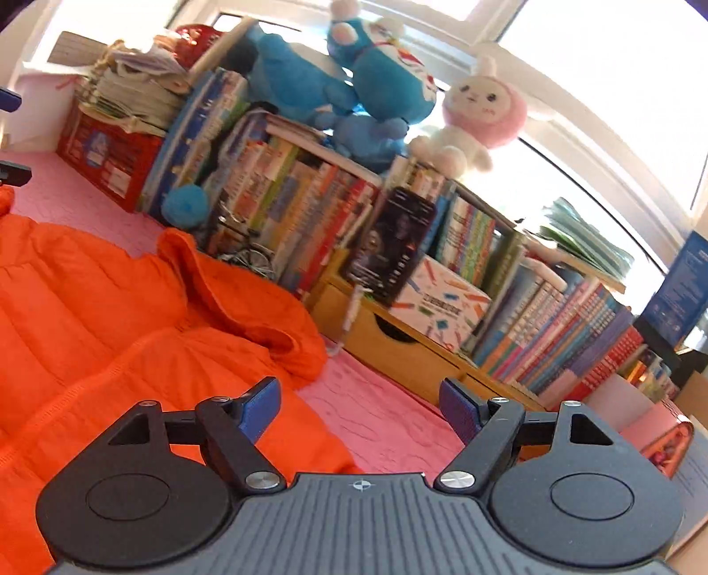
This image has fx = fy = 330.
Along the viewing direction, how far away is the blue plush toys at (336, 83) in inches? 16.8 inches.
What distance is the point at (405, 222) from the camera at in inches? 18.9 inches.
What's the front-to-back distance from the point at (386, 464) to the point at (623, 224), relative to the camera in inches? 8.6 inches.
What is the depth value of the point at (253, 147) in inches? 18.5 inches.
